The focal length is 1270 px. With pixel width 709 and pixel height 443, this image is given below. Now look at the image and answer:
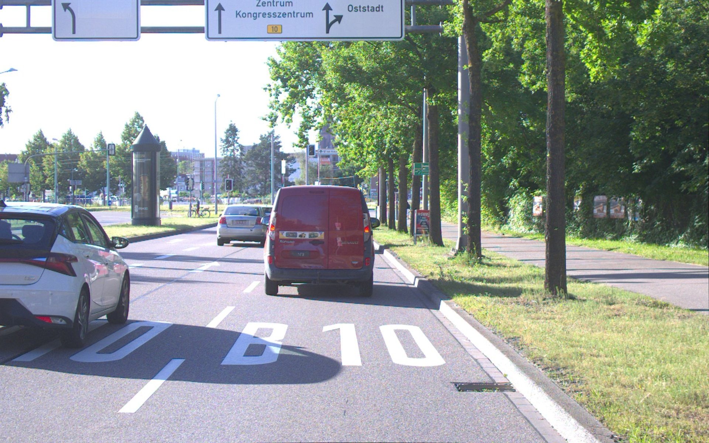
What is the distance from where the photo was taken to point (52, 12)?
31.6m

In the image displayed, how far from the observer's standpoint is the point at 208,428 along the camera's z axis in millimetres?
8384

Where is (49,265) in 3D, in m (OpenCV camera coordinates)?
(-2.78, 0.45, 11.59)

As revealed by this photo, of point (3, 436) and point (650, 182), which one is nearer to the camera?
point (3, 436)

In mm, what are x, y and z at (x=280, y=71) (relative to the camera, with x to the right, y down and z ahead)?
(-3128, -6354, 55528)

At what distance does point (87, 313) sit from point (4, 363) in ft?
4.24

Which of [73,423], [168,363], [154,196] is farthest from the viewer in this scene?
[154,196]

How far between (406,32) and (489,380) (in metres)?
21.9

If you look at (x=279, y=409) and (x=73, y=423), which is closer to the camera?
(x=73, y=423)

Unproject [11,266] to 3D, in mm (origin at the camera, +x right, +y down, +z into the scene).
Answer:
(-3094, 446, 11488)

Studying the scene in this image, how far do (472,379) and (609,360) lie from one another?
1.17 meters

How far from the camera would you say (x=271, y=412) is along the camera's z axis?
894 cm

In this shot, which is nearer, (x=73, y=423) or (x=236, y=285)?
(x=73, y=423)

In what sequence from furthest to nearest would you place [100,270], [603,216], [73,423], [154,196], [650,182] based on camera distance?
[154,196] → [603,216] → [650,182] → [100,270] → [73,423]

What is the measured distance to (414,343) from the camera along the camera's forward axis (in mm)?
13322

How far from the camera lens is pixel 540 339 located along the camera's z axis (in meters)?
12.3

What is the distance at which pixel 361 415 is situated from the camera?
889 cm

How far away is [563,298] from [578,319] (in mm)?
2518

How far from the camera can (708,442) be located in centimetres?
714

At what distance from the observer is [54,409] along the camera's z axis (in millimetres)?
8900

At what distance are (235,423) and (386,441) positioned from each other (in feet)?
3.78

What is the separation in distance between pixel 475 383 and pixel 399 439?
101 inches

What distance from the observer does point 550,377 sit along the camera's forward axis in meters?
9.97
